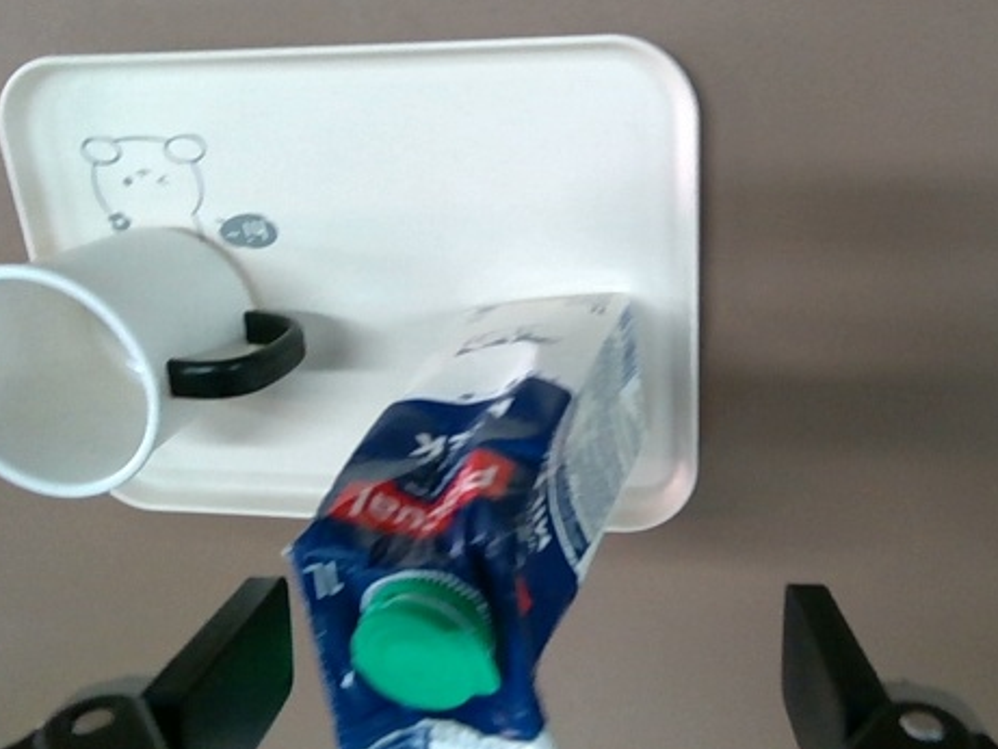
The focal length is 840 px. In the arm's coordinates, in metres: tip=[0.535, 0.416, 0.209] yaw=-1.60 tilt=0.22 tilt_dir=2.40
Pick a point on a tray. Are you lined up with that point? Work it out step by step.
Tray: at (386, 187)
Spot straight below the gripper: (639, 305)
Offset right in the picture ≈ -0.109 m
Offset up in the picture ≈ 0.051 m
Picture right, in the arm's axes = (cos(yaw), sin(yaw)) = (cos(-1.60), sin(-1.60)) = (-0.029, -1.000)
Picture up, in the arm's axes = (-sin(yaw), cos(yaw)) = (1.000, -0.029)
Move = offset right · picture right + offset up · picture up = -0.109 · (-0.029, -1.000) + 0.051 · (1.000, -0.029) = (0.054, 0.108) m
New position = tip + move = (0.535, 0.416) + (0.054, 0.108) = (0.589, 0.524) m
Length of the move = √(0.054² + 0.108²) = 0.121 m
Lined up (within 0.02 m)? 0.121 ≥ 0.02, so no
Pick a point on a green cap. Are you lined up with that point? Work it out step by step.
Green cap: at (425, 637)
Spot straight below the gripper: (639, 305)
Offset right in the picture ≈ -0.030 m
Offset up in the picture ≈ -0.021 m
Picture right, in the arm's axes = (cos(yaw), sin(yaw)) = (cos(-1.60), sin(-1.60)) = (-0.029, -1.000)
Picture up, in the arm's axes = (-sin(yaw), cos(yaw)) = (1.000, -0.029)
Move = offset right · picture right + offset up · picture up = -0.030 · (-0.029, -1.000) + (-0.021) · (1.000, -0.029) = (-0.020, 0.031) m
New position = tip + move = (0.535, 0.416) + (-0.020, 0.031) = (0.515, 0.447) m
Length of the move = √((-0.020)² + 0.031²) = 0.037 m
Lined up (within 0.02 m)? 0.037 ≥ 0.02, so no
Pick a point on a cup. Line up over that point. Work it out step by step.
Cup: at (68, 360)
Spot straight below the gripper: (639, 305)
Offset right in the picture ≈ -0.251 m
Offset up in the picture ≈ -0.022 m
Picture right, in the arm's axes = (cos(yaw), sin(yaw)) = (cos(-1.60), sin(-1.60)) = (-0.029, -1.000)
Picture up, in the arm's axes = (-sin(yaw), cos(yaw)) = (1.000, -0.029)
Move = offset right · picture right + offset up · picture up = -0.251 · (-0.029, -1.000) + (-0.022) · (1.000, -0.029) = (-0.015, 0.252) m
New position = tip + move = (0.535, 0.416) + (-0.015, 0.252) = (0.520, 0.668) m
Length of the move = √((-0.015)² + 0.252²) = 0.252 m
Lined up already (within 0.02 m)? 0.252 ≥ 0.02, so no
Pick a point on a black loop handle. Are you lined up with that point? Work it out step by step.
Black loop handle: at (198, 377)
Spot straight below the gripper: (639, 305)
Offset right in the picture ≈ -0.158 m
Offset up in the picture ≈ -0.010 m
Picture right, in the arm's axes = (cos(yaw), sin(yaw)) = (cos(-1.60), sin(-1.60)) = (-0.029, -1.000)
Picture up, in the arm's axes = (-sin(yaw), cos(yaw)) = (1.000, -0.029)
Move = offset right · picture right + offset up · picture up = -0.158 · (-0.029, -1.000) + (-0.010) · (1.000, -0.029) = (-0.005, 0.158) m
New position = tip + move = (0.535, 0.416) + (-0.005, 0.158) = (0.530, 0.574) m
Length of the move = √((-0.005)² + 0.158²) = 0.158 m
Lined up (within 0.02 m)? 0.158 ≥ 0.02, so no
